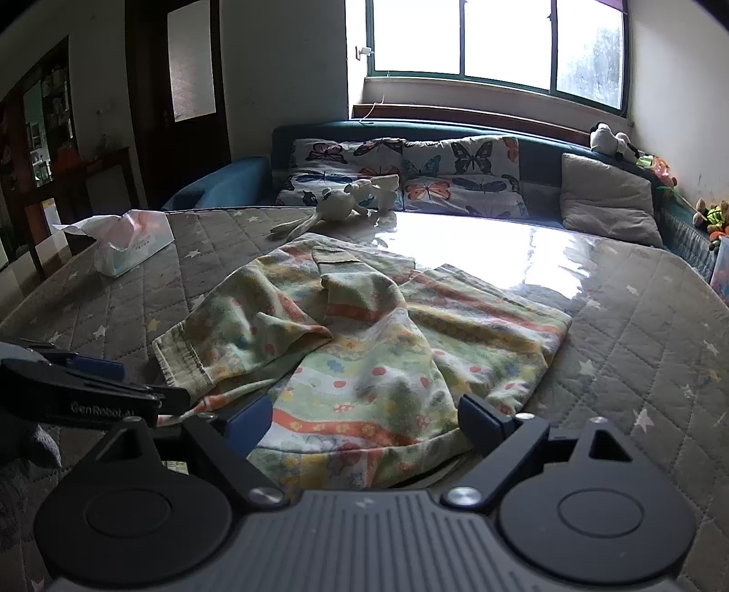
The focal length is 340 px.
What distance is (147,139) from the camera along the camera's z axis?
193.3 centimetres

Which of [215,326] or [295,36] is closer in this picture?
[215,326]

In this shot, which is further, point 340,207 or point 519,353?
point 340,207

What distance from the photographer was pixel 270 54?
146.0cm

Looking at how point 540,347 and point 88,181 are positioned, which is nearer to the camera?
point 540,347

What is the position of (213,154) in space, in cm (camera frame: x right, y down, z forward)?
(-106.1, -113.4, 202.1)

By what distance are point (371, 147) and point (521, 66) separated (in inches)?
60.51

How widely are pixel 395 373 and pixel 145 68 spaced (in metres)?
2.85

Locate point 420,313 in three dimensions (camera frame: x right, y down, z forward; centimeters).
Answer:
(5.3, -0.1, 31.5)

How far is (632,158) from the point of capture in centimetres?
134.0

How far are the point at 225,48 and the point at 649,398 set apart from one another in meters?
2.35

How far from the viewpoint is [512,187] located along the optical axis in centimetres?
147.8

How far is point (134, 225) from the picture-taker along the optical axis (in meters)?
0.41

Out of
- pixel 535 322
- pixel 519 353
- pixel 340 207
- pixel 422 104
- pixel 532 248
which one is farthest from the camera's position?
pixel 422 104

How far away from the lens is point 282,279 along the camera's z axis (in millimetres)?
371

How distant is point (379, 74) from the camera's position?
2.03m

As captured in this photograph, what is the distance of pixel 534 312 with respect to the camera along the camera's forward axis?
0.30 metres

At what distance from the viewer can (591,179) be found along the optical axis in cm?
135.4

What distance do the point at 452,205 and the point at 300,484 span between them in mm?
1432

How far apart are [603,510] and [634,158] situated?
2.22m

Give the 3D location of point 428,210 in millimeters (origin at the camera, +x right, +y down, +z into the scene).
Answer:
(281, -454, 1405)

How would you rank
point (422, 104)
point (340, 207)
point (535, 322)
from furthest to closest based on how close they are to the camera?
point (422, 104) > point (340, 207) > point (535, 322)

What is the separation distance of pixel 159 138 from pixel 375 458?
9.306ft
